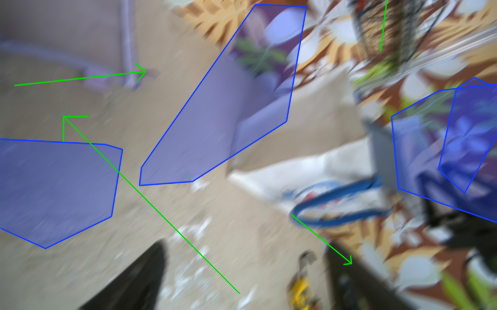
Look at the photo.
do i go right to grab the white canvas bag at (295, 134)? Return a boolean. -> True
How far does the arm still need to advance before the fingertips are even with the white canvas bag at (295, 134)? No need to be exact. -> Around 9 inches
